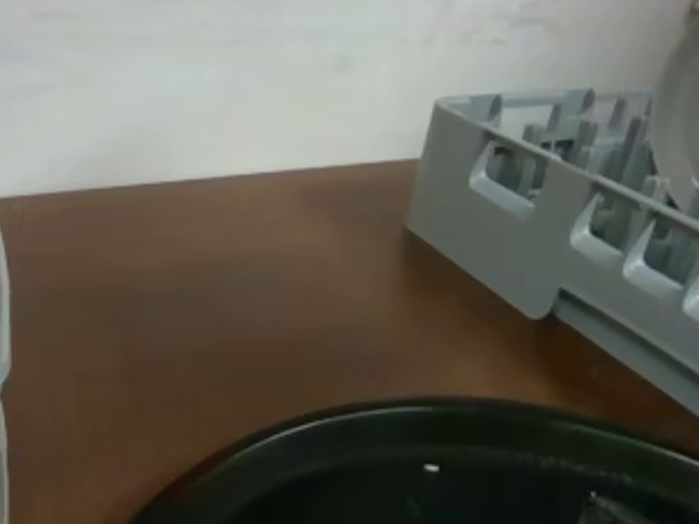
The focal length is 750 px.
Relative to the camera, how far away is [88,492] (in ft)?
1.058

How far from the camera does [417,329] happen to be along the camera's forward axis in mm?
491

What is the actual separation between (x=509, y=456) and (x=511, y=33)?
512 millimetres

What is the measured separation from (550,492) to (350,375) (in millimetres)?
123

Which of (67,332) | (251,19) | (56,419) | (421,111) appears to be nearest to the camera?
(56,419)

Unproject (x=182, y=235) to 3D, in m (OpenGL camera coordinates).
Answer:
(-0.129, 0.020, -0.563)

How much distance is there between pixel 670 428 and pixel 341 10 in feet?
1.405

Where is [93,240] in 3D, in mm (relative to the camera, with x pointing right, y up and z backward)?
(-191, 17, -536)

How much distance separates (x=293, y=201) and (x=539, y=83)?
32.7 centimetres

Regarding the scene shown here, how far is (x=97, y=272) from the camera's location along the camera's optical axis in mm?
495

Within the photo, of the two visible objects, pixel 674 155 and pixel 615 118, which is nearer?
pixel 674 155

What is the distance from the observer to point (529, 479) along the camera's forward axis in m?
0.373

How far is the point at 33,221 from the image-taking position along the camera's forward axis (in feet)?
1.801

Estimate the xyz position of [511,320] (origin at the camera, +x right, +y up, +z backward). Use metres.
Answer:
(0.103, -0.039, -0.516)

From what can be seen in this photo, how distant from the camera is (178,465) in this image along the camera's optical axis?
1.141 feet

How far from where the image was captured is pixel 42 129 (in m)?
0.573

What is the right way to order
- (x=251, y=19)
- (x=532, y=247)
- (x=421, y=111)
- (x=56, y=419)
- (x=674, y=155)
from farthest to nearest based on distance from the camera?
(x=421, y=111) > (x=251, y=19) > (x=674, y=155) > (x=532, y=247) > (x=56, y=419)

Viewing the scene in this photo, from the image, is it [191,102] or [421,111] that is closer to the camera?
[191,102]

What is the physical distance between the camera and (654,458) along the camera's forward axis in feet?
1.280

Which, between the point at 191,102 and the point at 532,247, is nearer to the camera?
the point at 532,247

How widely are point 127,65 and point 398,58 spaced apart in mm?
261

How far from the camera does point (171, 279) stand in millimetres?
503

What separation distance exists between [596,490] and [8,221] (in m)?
0.436
